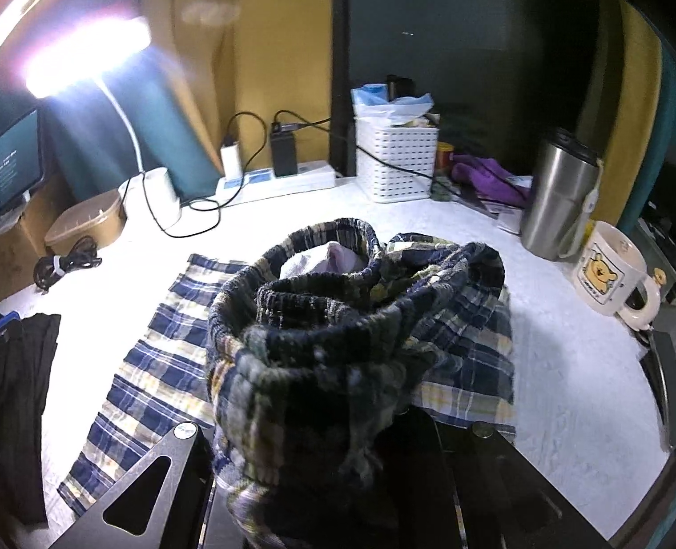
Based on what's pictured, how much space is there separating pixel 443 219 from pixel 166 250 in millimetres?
380

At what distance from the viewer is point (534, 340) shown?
21.0 cm

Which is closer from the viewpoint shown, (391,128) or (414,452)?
(414,452)

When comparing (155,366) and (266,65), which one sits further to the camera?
(266,65)

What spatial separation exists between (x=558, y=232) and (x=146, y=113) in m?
0.56

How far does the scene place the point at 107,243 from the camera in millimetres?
324

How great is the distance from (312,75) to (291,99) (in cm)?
5.0

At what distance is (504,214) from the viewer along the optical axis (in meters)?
0.35

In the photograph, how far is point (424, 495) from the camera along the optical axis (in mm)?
48

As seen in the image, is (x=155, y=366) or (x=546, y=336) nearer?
(x=155, y=366)

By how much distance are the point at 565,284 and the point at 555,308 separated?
57mm

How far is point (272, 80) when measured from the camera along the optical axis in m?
0.32

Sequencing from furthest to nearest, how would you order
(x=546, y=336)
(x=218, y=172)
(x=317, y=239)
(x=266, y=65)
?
1. (x=218, y=172)
2. (x=266, y=65)
3. (x=546, y=336)
4. (x=317, y=239)

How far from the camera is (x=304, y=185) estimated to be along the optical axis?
1.346 ft

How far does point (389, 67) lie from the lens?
34.6 centimetres

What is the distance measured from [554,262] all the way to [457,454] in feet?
1.16

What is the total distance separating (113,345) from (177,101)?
0.31 metres

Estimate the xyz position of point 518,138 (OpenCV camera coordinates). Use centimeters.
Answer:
(39.0, -29.8, 44.4)

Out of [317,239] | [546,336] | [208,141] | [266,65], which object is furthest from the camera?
[208,141]

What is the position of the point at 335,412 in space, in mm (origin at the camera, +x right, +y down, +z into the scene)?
(0, 32, 59)

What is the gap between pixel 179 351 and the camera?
19.8cm

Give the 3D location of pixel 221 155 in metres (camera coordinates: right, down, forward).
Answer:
(-0.191, -0.198, 0.395)

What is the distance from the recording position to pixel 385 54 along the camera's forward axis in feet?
1.08
